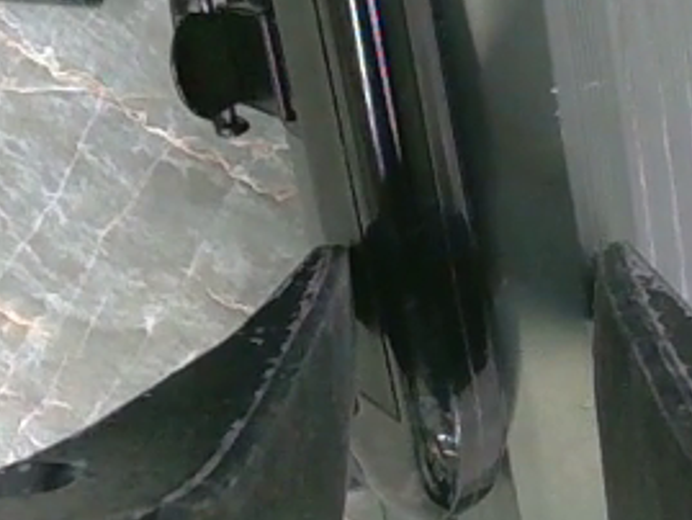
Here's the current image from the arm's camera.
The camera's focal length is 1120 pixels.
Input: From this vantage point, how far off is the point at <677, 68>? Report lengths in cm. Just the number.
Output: 16.4
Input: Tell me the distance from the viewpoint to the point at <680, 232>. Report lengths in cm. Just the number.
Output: 17.0
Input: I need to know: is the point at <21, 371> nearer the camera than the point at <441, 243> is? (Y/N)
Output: N.
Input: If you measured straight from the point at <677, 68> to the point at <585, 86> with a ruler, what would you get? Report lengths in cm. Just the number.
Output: 1.7
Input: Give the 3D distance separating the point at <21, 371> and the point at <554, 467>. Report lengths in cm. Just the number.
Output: 12.5
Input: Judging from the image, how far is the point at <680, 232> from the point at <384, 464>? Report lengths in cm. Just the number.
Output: 5.7
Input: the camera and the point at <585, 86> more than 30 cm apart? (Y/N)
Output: N.
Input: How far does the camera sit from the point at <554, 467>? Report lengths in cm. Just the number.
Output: 16.6
